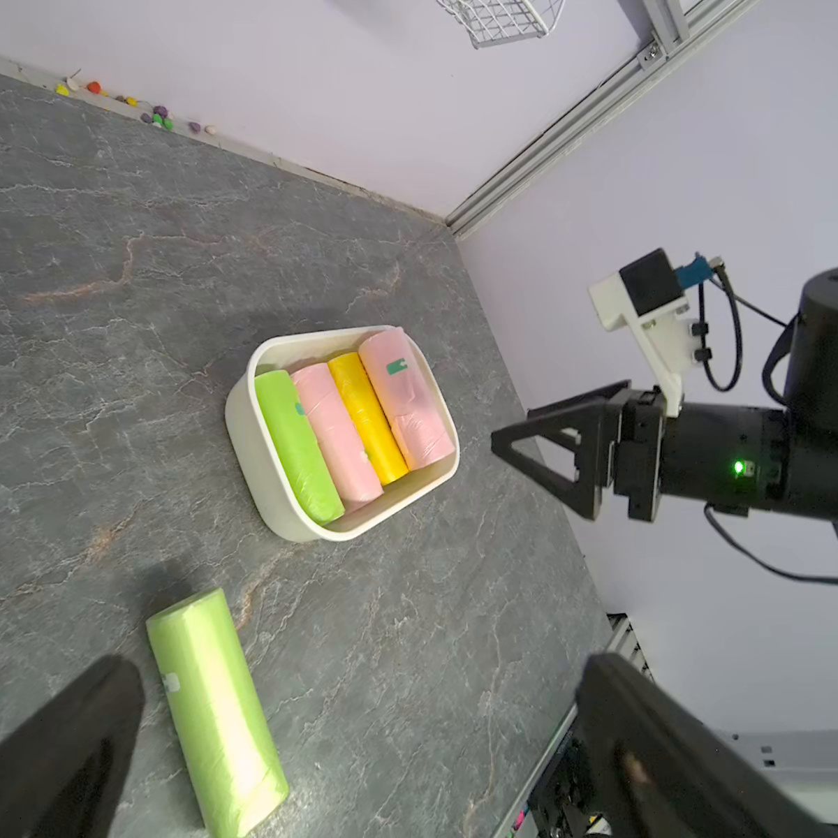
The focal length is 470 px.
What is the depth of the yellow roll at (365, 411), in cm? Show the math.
Real size ≈ 12.0 cm
Edge pixels: (341, 356), (395, 479)
Apparent size = √((395 − 341)² + (479 − 356)²) = 134 px
Distance = focal length × real size / apparent size = 470 × 12.0 / 134 = 42.1 cm
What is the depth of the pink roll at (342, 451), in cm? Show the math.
Real size ≈ 12.4 cm
Edge pixels: (305, 367), (366, 503)
Apparent size = √((366 − 305)² + (503 − 367)²) = 149 px
Distance = focal length × real size / apparent size = 470 × 12.4 / 149 = 39.1 cm
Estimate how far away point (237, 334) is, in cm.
44.5
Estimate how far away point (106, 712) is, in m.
0.091
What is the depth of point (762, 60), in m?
0.625
